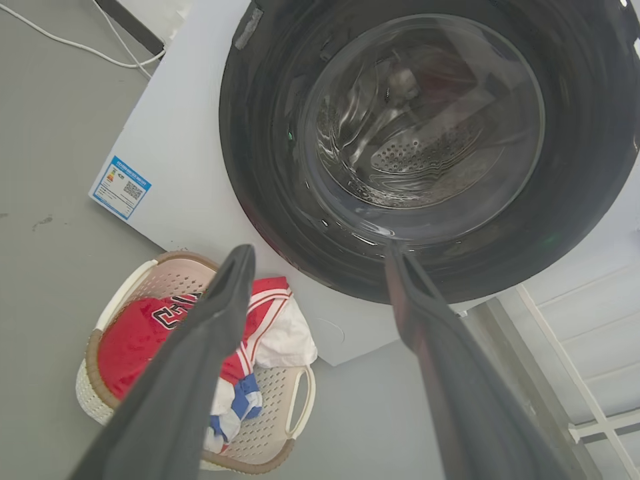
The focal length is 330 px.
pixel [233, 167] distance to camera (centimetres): 45
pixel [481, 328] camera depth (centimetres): 165
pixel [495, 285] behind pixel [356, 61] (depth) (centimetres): 9
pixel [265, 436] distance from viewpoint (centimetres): 49
